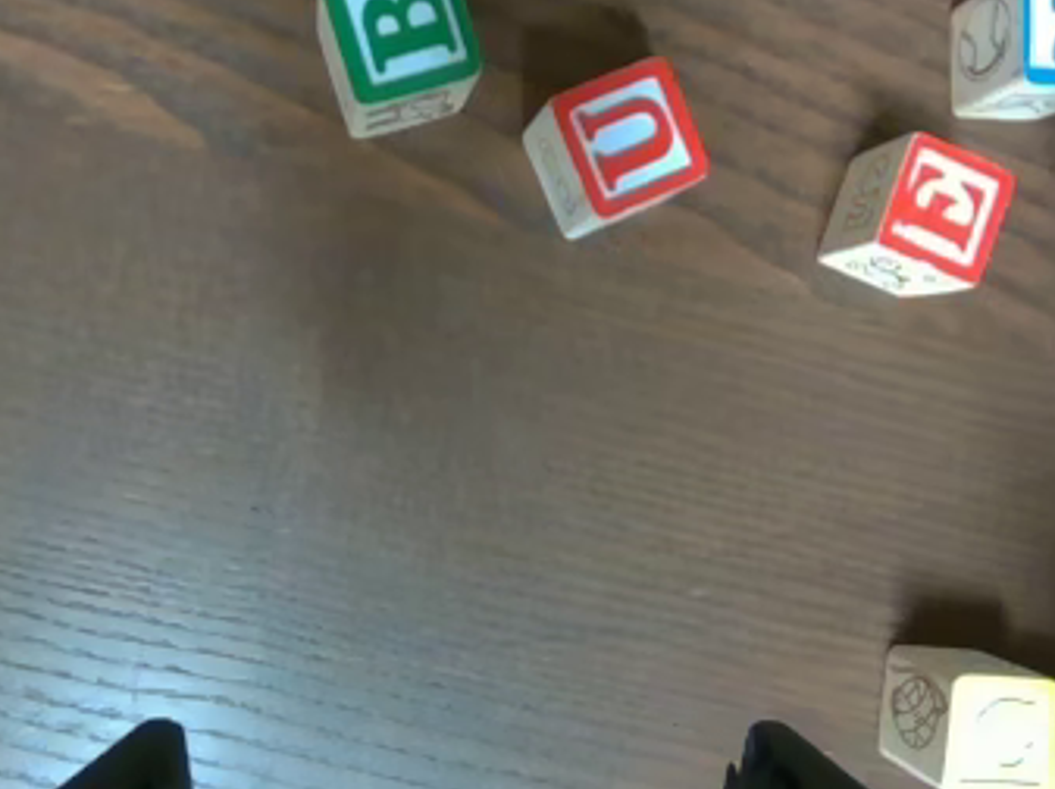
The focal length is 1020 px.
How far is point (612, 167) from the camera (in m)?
0.232
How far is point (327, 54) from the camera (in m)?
0.248
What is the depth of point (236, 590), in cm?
25.2
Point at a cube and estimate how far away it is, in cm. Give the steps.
Pixel: (925, 198)
Edges: (889, 289), (948, 141)
Span in the image = sqrt((948 - 889)**2 + (289 - 141)**2) = 159 px
Physical span ~ 3.8 cm
Distance from the camera = focal length * physical span / span in the image = 1020 * 3.8 / 159 = 24.4 cm
